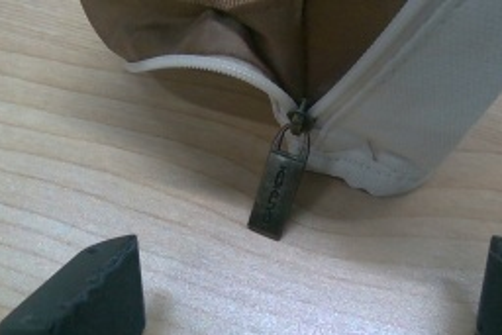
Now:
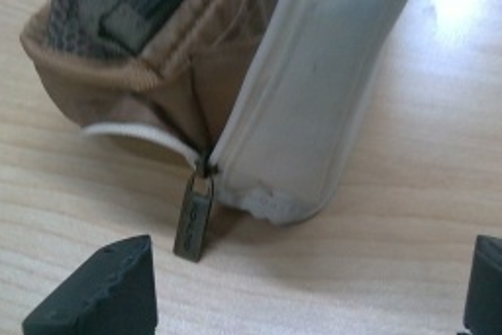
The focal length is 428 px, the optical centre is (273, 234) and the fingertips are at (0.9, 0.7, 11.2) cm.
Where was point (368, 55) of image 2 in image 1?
out of view
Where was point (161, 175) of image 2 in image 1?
[224, 127]
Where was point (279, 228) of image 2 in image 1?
[377, 201]
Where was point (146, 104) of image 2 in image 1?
[234, 29]
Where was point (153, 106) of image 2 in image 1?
[245, 32]
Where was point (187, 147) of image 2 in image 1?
[281, 92]
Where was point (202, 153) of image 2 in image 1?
[300, 101]
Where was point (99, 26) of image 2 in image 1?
out of view
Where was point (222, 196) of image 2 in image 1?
[311, 158]
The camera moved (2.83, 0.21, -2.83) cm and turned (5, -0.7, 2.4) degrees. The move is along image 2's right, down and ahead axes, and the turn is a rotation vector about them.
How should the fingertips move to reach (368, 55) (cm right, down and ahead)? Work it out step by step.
In image 1: out of view, so can't triangulate
Depth ≈ 9.4 cm
Right of the camera = (x - centre x) * depth / focal length = (368 - 273) * 9.4 / 428 = 2.1 cm
Down from the camera = (y - centre y) * depth / focal length = (55 - 234) * 9.4 / 428 = -3.9 cm
From the fingertips = (right, down, depth) - fingertips = (2.1, -3.9, 9.4) - (0.9, 0.7, 11.2) = (1.2, -4.6, -1.8) cm
If I closed now, would that point be between the fingertips? no
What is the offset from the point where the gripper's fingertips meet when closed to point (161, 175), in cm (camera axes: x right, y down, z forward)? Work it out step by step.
In image 1: (224, 127)
Lens distortion: small
Corrected for the turn = (224, 127) rotated by (-5, 0.7, -2.4) degrees = (227, 168)
Shift in x = 227 - 161 = 66 px
Pixels from centre = 227 - 273 = -46 px
Depth = (focal length * move right - pixels from centre * move ahead) / shift = (428 * 2.83 - (-46) * (-2.83)) / 66 = (1211.24 - 130.18) / 66 = 1081.06 / 66 = 16.4 cm
Right of the camera = (x - centre x) * depth / focal length = (161 - 273) * 16.4 / 428 = -4.3 cm
Down from the camera = (y - centre y) * depth / focal length = (175 - 234) * 16.4 / 428 = -2.3 cm
From the fingertips = (right, down, depth) - fingertips = (-4.3, -2.3, 16.4) - (0.9, 0.7, 11.2) = (-5.2, -3.0, 5.2) cm
If I closed now, would that point be between the fingertips? no
